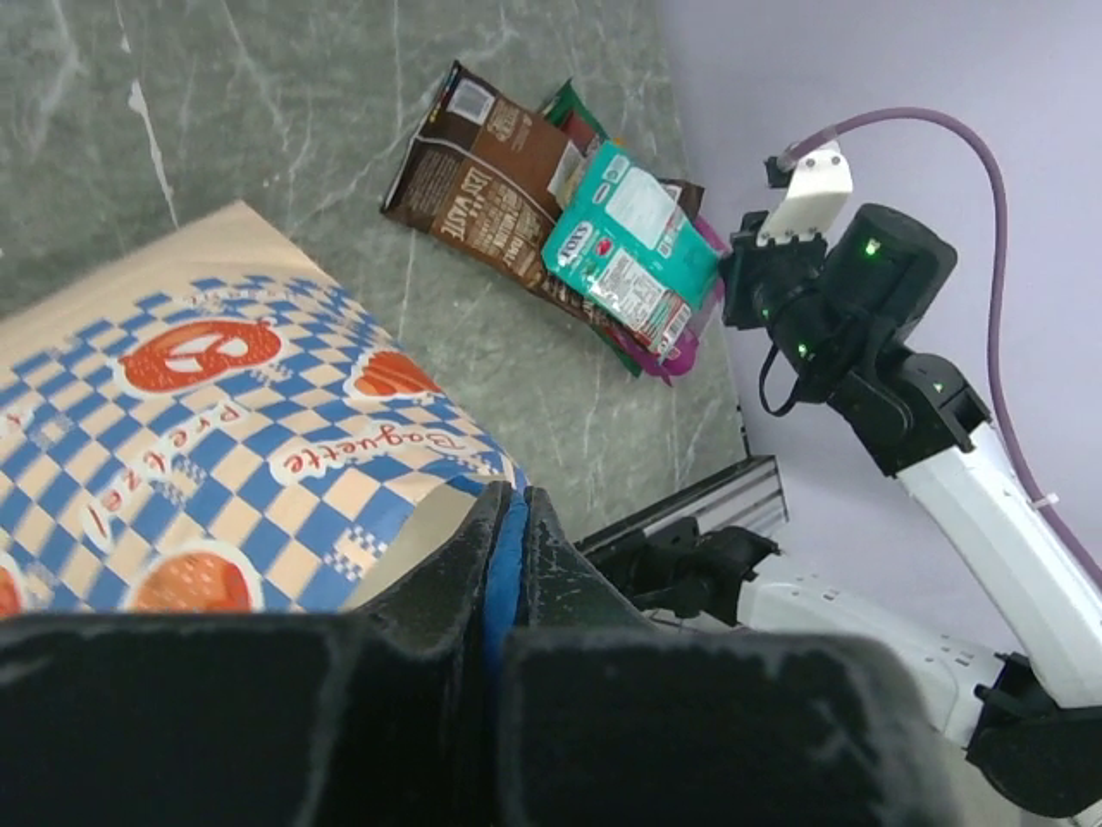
What would you say the width of the teal-edged packet at <622, 245> is? A rough figure will do. Spell it out.
=> sixteen centimetres
